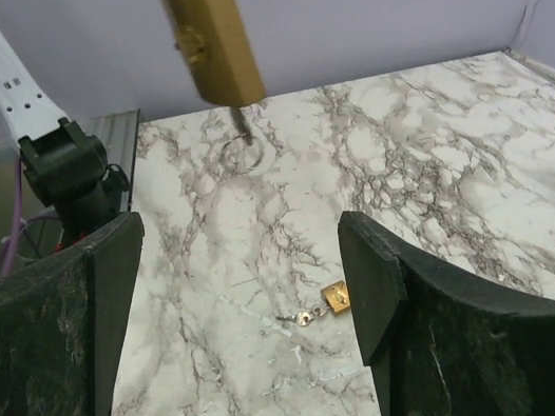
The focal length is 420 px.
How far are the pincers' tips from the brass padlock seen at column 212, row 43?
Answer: About 61 mm from the brass padlock seen at column 212, row 43.
